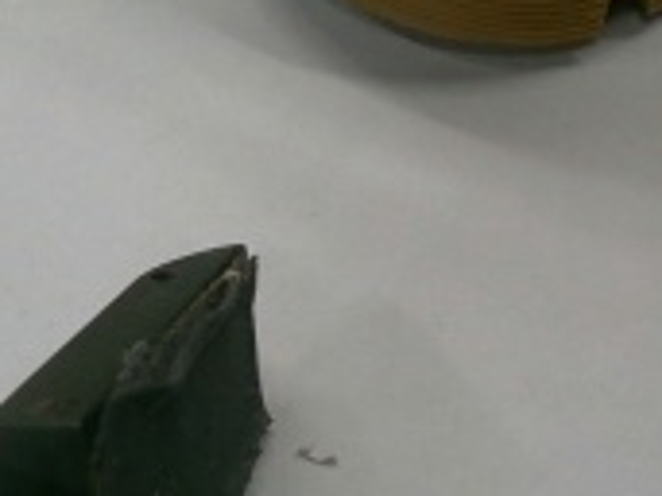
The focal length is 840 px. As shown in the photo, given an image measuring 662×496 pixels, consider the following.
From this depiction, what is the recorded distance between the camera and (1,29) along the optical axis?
0.520 feet

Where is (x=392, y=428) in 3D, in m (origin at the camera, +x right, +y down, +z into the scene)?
(0.008, 0.022, 0.105)

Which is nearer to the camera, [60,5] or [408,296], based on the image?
[408,296]

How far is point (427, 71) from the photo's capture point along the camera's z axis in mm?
137

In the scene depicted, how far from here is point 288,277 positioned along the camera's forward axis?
12.0 cm

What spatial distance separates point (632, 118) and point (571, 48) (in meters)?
0.018

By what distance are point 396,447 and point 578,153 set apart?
0.172 ft

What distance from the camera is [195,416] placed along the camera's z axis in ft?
0.255

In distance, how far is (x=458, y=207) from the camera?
122 mm

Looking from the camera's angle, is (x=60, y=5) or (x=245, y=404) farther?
(x=60, y=5)

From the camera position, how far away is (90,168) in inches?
5.39

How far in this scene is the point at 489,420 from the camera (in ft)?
0.338

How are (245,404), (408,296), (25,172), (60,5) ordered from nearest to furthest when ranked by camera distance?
(245,404) → (408,296) → (25,172) → (60,5)

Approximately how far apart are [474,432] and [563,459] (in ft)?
0.037

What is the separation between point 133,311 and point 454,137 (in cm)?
6.5

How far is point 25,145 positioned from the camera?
0.466ft

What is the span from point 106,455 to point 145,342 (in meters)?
0.011

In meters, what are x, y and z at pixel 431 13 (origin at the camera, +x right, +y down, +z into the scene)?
(0.016, -0.036, 0.128)

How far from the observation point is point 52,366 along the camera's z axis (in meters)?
0.072

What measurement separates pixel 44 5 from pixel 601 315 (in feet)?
0.369

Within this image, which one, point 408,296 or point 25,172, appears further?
point 25,172

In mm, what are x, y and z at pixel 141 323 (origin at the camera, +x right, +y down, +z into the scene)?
(-16, 6, 77)

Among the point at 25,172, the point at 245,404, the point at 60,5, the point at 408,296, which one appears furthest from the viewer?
the point at 60,5
